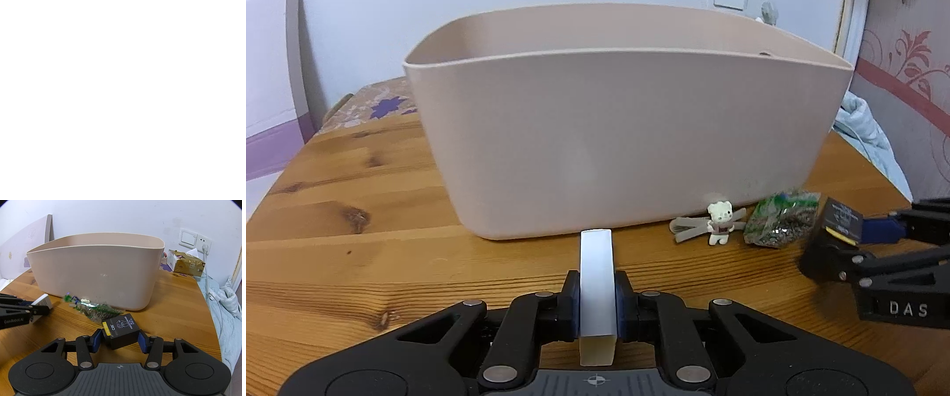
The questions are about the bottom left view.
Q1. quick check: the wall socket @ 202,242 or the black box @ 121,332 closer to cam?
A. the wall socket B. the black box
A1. B

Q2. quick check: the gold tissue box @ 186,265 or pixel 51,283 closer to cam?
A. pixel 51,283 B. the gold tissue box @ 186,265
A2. A

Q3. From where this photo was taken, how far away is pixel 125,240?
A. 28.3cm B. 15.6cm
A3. A

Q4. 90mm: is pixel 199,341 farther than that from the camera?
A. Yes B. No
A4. A

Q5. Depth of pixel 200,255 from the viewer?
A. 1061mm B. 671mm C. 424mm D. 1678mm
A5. C

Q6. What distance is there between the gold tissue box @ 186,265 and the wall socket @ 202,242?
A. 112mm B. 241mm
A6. B

